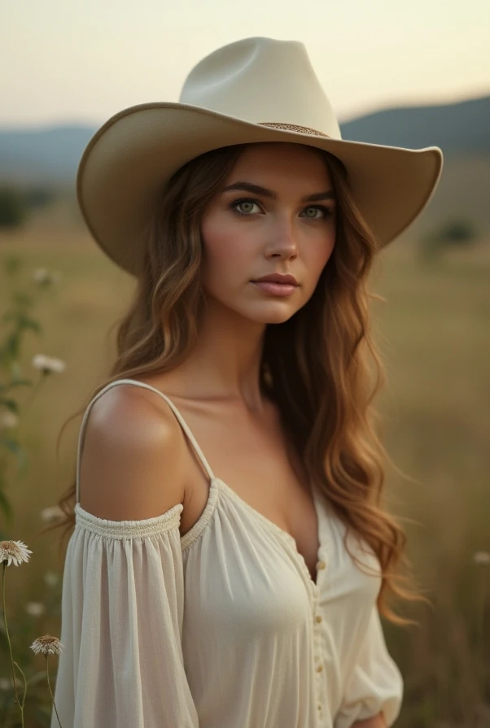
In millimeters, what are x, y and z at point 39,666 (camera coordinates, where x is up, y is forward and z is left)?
(-1032, 2704, 701)

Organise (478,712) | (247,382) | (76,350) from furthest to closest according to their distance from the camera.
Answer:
(76,350), (478,712), (247,382)

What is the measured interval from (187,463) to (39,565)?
188 cm

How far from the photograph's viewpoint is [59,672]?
5.13 feet

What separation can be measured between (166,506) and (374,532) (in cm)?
69

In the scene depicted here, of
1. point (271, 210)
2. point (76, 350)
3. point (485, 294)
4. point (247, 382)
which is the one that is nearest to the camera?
point (271, 210)

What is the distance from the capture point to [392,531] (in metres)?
2.03

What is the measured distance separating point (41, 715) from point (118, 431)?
0.96 meters

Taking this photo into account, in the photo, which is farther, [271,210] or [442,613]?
[442,613]

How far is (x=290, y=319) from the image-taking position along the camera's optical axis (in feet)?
7.07

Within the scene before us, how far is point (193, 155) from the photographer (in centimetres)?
171

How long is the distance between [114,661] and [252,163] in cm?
101

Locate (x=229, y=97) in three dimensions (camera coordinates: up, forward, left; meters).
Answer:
(0.56, 1.67, 0.03)

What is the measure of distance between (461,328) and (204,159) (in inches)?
160

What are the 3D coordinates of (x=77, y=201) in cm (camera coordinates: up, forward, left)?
(40, 198, 41)

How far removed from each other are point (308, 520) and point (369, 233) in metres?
0.70

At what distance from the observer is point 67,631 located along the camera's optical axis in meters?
1.56

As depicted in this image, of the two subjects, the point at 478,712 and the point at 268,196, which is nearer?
the point at 268,196

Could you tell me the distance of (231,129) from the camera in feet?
5.18

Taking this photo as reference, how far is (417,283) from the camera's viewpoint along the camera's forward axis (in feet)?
18.8

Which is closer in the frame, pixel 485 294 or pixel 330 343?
pixel 330 343

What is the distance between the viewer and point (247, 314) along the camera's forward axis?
170cm

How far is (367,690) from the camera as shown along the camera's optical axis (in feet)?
6.27
